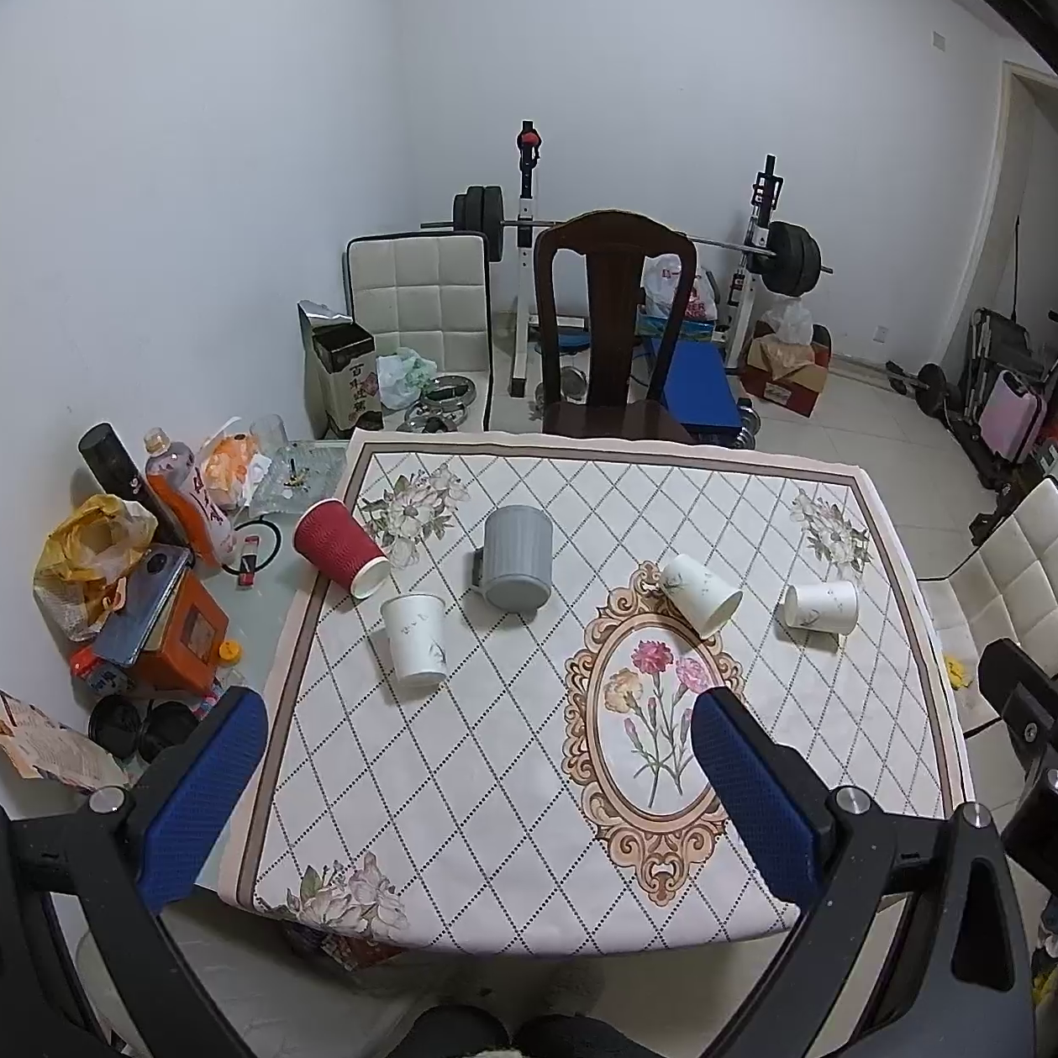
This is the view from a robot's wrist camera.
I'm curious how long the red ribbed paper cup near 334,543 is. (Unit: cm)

12.9 cm

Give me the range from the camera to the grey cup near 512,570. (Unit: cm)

56.4 cm

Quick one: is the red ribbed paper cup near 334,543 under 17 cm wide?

yep

